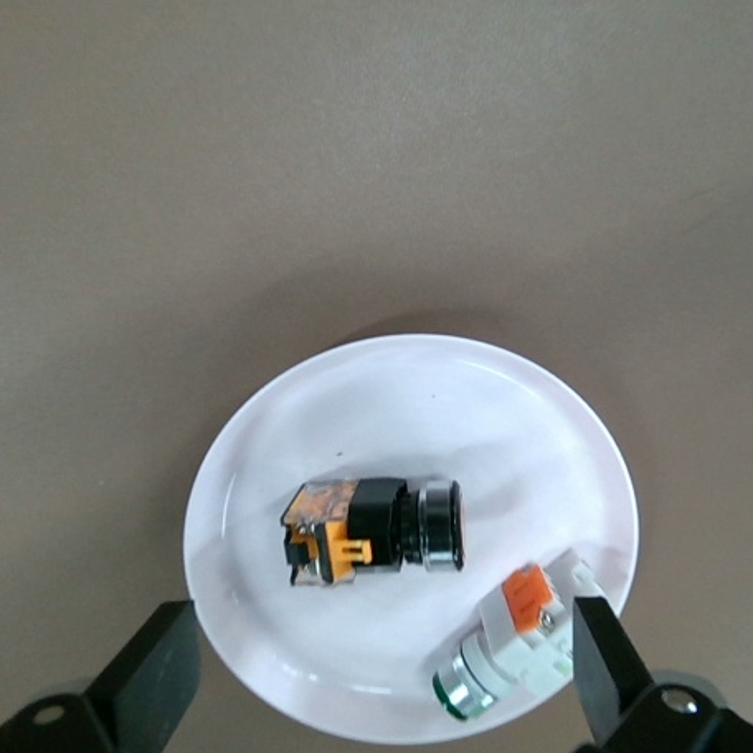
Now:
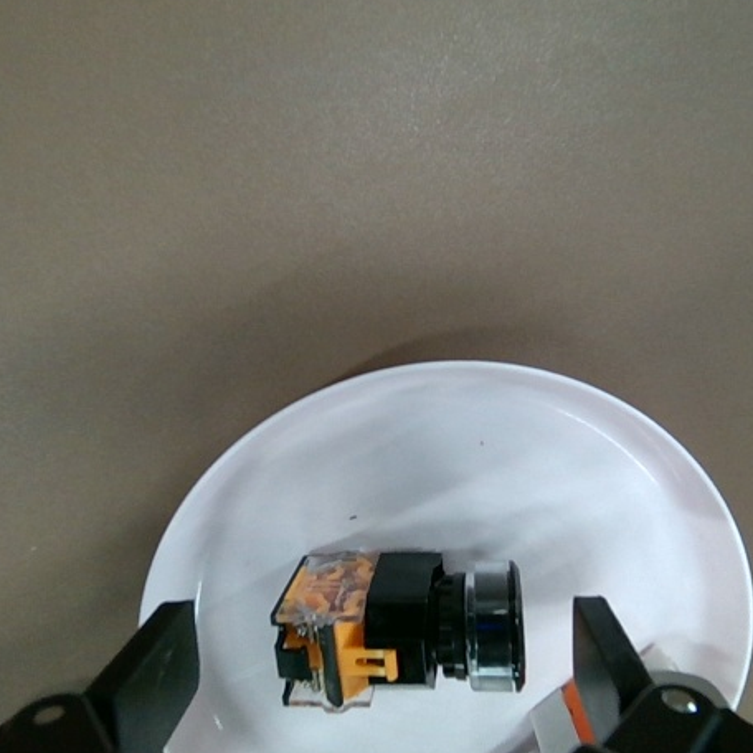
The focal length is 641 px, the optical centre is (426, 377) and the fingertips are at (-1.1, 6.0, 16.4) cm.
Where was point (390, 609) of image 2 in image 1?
[365, 513]
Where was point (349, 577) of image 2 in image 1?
[336, 495]
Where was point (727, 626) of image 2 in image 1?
[622, 533]
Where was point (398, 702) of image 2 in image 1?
[374, 580]
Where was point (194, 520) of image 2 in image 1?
[220, 460]
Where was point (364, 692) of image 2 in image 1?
[348, 573]
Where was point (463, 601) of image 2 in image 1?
[417, 507]
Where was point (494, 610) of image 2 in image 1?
[439, 513]
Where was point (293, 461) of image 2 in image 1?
[292, 412]
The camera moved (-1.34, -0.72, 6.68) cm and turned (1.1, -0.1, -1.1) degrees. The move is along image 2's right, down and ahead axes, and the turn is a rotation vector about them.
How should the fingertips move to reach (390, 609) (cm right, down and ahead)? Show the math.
In image 1: (365, 513)
Lens distortion: small
Without the rotation = (365, 513) rotated by (-1.1, 0.1, 1.1) degrees = (363, 525)
Parallax in y = 525 − 609 = -84 px
Pixels from centre = 525 − 377 = 148 px
Depth = (focal length × move down − pixels from centre × move ahead) ÷ parallax = (641 × (-0.72) − 148 × 6.68) ÷ (-84) = (-461.52 − 988.64) ÷ (-84) = -1450.16 ÷ (-84) = 17.3 cm
Right of the camera = (x − centre x) × depth ÷ focal length = (390 − 426) × 17.3 ÷ 641 = -1.0 cm
Down from the camera = (y − centre y) × depth ÷ focal length = (609 − 377) × 17.3 ÷ 641 = 6.3 cm
From the fingertips = (right, down, depth) − fingertips = (-1.0, 6.3, 17.3) − (-1.1, 6.0, 16.4) = (0.1, 0.3, 0.9) cm
Between the fingers? maybe
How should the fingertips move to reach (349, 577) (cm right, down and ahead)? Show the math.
In image 1: (336, 495)
Lens distortion: small
Without the rotation = (336, 495) rotated by (-1.1, 0.1, 1.1) degrees = (334, 506)
Parallax in y = 506 − 577 = -71 px
Pixels from centre = 506 − 377 = 129 px
Depth = (focal length × move down − pixels from centre × move ahead) ÷ parallax = (641 × (-0.72) − 129 × 6.68) ÷ (-71) = (-461.52 − 861.72) ÷ (-71) = -1323.24 ÷ (-71) = 18.6 cm
Right of the camera = (x − centre x) × depth ÷ focal length = (349 − 426) × 18.6 ÷ 641 = -2.2 cm
Down from the camera = (y − centre y) × depth ÷ focal length = (577 − 377) × 18.6 ÷ 641 = 5.8 cm
From the fingertips = (right, down, depth) − fingertips = (-2.2, 5.8, 18.6) − (-1.1, 6.0, 16.4) = (-1.1, -0.2, 2.2) cm
Between the fingers? no
